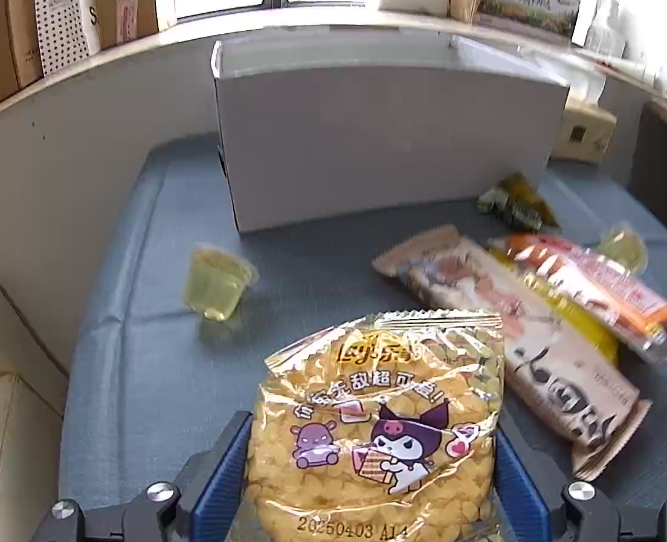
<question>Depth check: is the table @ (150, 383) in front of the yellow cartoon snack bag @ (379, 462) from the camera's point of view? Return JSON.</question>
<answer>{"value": false}</answer>
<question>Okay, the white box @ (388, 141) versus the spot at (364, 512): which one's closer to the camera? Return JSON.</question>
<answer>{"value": "spot at (364, 512)"}</answer>
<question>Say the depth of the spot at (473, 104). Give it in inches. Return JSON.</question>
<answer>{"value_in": 9.8}</answer>
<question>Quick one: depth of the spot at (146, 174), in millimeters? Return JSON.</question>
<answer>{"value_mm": 373}</answer>
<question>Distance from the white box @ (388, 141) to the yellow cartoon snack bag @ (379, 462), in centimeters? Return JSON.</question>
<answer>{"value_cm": 22.2}</answer>
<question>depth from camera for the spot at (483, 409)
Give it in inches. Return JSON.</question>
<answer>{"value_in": 3.9}</answer>
